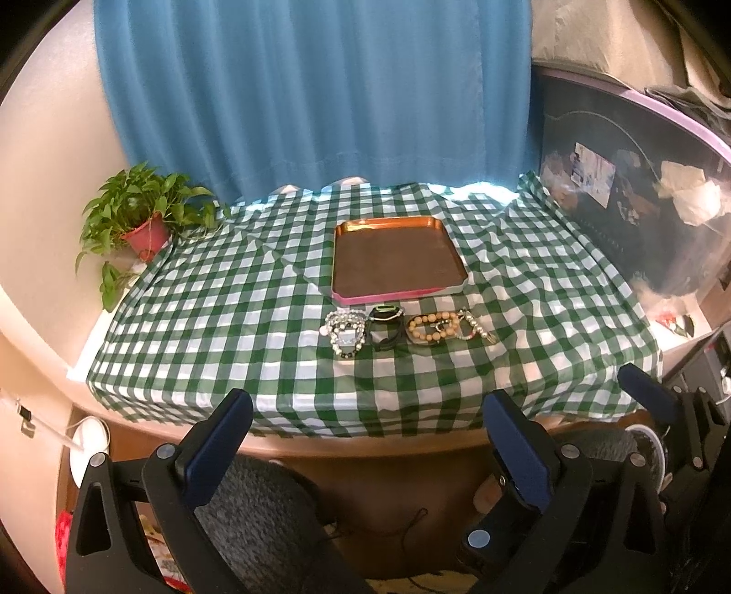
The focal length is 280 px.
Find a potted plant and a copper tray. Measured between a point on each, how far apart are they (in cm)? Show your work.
Potted plant: at (140, 207), depth ≈ 53.9 cm
Copper tray: at (397, 258), depth ≈ 56.7 cm
Offset across the image ≈ 69.4 cm
Depth offset = 56.7 - 53.9 = 2.8 cm
Distance = √(offset across the image² + depth offset²) = √(69.4² + 2.8²) = 69.5 cm
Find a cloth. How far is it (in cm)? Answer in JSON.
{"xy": [252, 98], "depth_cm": 55.5}
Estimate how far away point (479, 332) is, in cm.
42.4
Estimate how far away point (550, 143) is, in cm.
57.8
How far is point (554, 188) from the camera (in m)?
0.631
